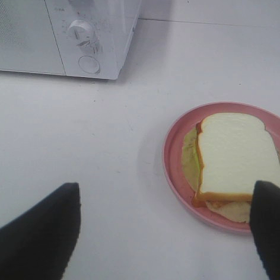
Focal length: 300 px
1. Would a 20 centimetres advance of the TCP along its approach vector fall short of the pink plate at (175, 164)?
Yes.
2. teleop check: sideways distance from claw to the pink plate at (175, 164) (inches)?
Close to 0.7 inches to the right.
